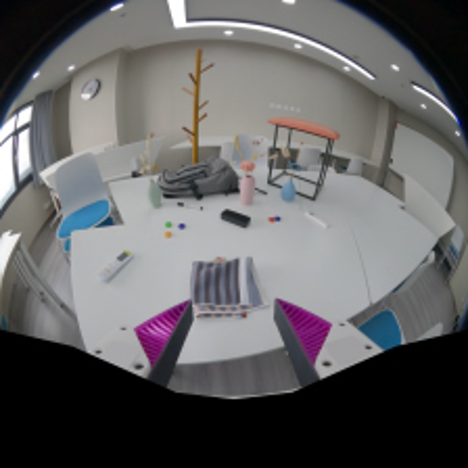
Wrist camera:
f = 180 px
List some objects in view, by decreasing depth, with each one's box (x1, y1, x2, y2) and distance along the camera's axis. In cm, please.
blue white chair: [345, 159, 364, 176], 280.4 cm
blue white chair: [292, 146, 336, 171], 256.8 cm
blue white chair: [219, 142, 234, 163], 209.6 cm
wooden coat rack: [182, 48, 213, 163], 108.0 cm
blue vase: [280, 178, 297, 203], 99.3 cm
gray backpack: [159, 157, 238, 198], 96.9 cm
pink vase: [240, 176, 255, 205], 88.3 cm
green vase: [148, 178, 163, 209], 84.2 cm
white remote control: [98, 251, 134, 282], 58.5 cm
striped folded cloth: [190, 257, 267, 318], 52.3 cm

